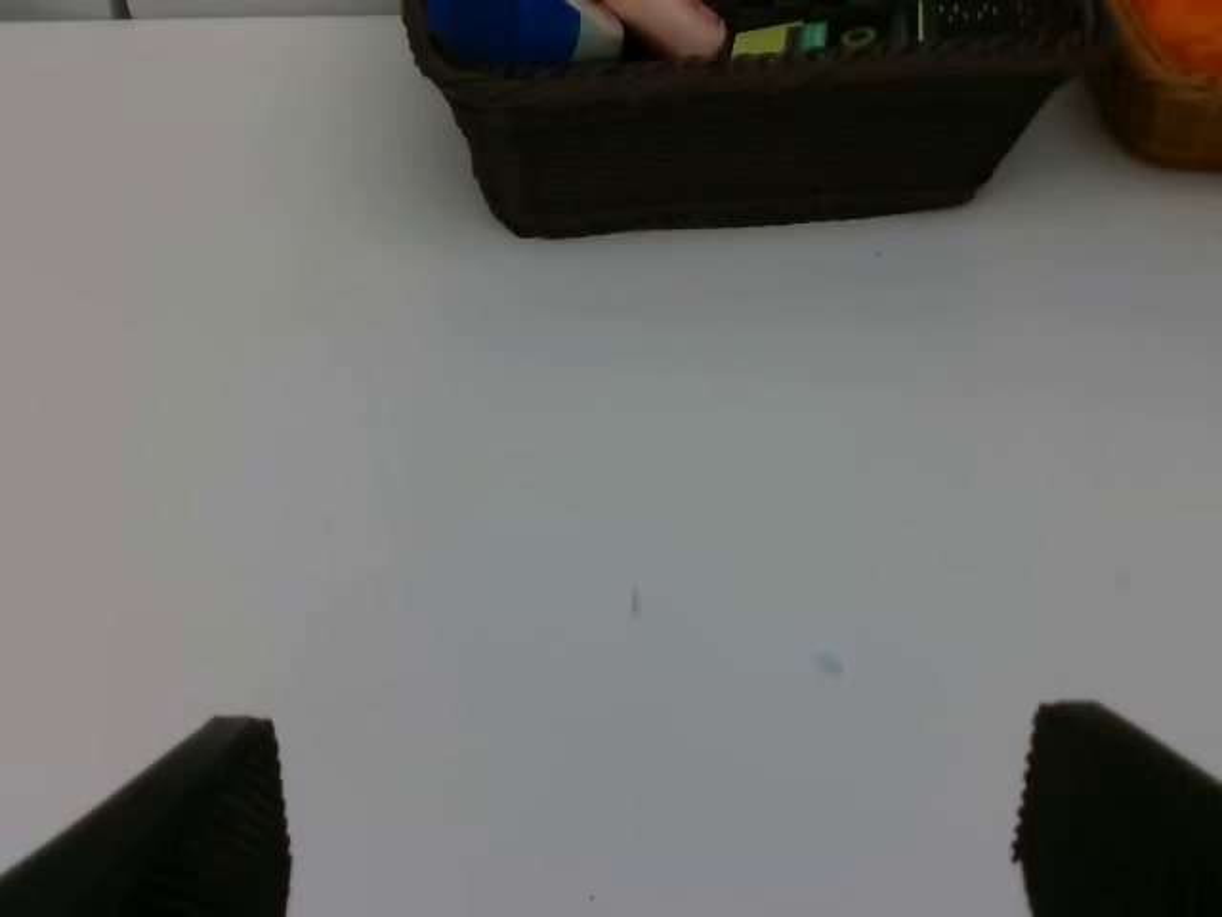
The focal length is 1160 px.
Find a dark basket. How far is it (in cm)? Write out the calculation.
Position in the image: (745, 144)
Edges: (455, 119), (1032, 119)
Size in pixels = 1032 - 455 = 577 px
Physical size ≈ 24.8 cm
Distance = focal length × physical size / size in pixels = 1160 × 24.8 / 577 = 49.9 cm
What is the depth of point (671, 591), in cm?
42.9
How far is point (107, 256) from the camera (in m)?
0.52
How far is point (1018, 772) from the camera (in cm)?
39.2
